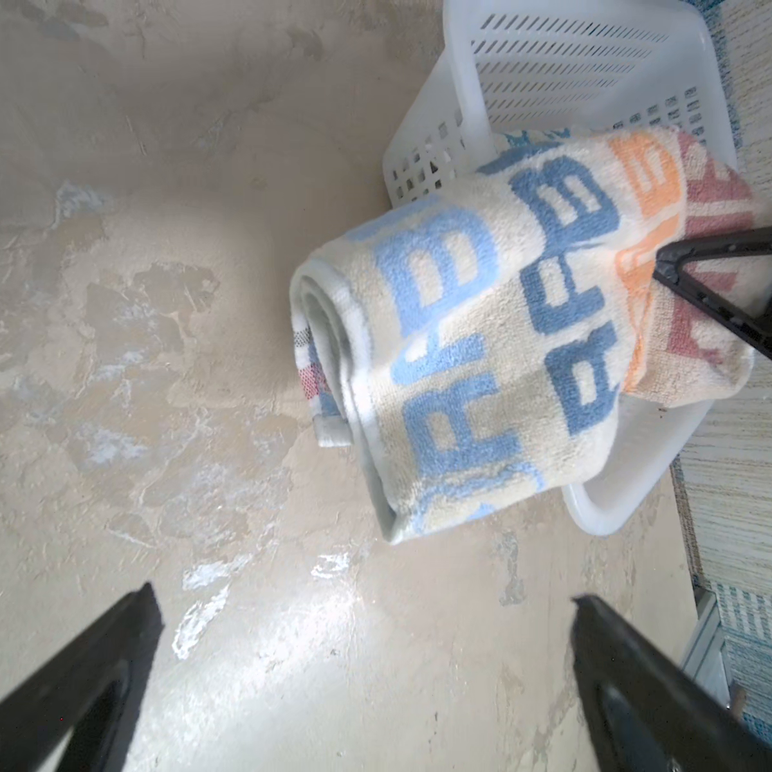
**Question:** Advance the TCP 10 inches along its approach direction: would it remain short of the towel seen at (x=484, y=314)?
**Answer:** no

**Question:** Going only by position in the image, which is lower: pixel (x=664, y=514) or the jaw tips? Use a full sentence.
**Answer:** In the image, the jaw tips appear lower than pixel (x=664, y=514).

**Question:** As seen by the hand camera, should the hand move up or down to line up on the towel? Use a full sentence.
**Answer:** To point straight at the towel, the robot's hand shifts in its camera picture up.

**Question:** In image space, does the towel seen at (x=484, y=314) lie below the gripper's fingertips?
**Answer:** No.

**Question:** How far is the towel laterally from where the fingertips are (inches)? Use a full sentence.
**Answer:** Seen from the wrist camera, the towel is offset from the fingertips by 2.1 inches right.

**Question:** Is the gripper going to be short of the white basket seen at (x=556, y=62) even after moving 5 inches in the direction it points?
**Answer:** yes

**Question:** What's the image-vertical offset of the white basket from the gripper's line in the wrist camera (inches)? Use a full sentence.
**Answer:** In gripper coordinates, the vertical delta from the gripper's pointing axis to the white basket is 5.3 inches up.

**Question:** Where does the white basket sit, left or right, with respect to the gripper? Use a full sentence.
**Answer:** Horizontally, the white basket is offset from the gripper to the right.

